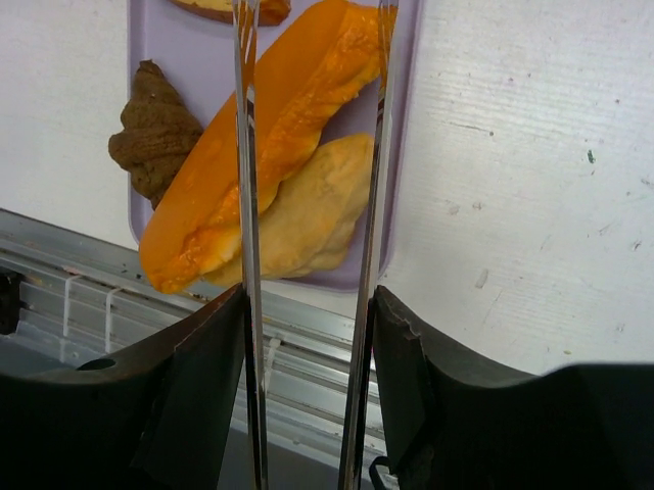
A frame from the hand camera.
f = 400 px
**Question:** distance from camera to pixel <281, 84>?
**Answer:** 227 mm

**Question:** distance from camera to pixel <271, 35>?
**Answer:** 287 mm

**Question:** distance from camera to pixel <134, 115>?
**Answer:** 282 mm

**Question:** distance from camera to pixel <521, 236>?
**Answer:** 270 mm

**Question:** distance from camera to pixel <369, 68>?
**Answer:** 225 mm

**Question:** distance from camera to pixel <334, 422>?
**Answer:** 338 mm

